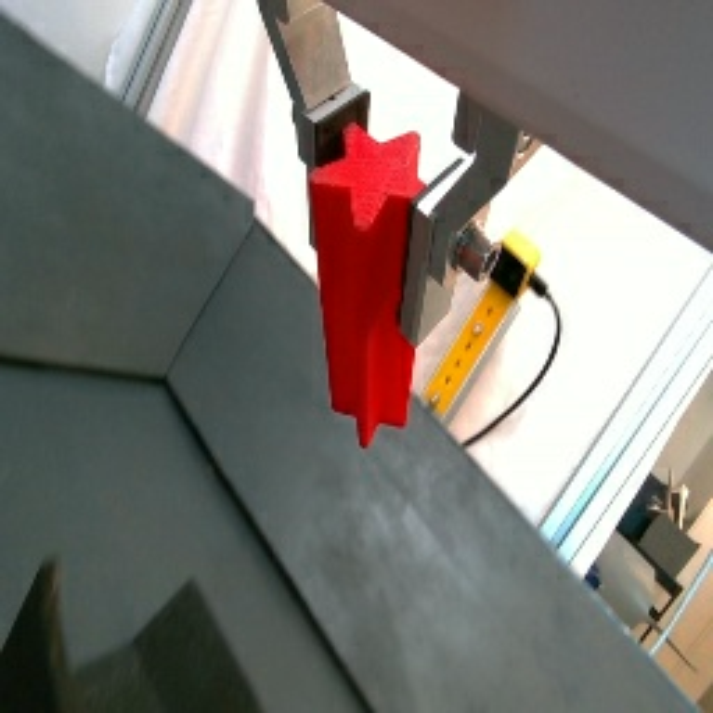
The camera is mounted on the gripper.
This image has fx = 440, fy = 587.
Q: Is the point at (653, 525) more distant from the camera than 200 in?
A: No
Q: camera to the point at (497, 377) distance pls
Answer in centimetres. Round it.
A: 55 cm
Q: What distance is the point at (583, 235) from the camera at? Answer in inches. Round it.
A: 20 in
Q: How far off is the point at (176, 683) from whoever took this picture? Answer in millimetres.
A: 239 mm
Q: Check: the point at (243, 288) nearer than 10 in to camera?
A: No
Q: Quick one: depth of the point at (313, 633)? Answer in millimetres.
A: 364 mm
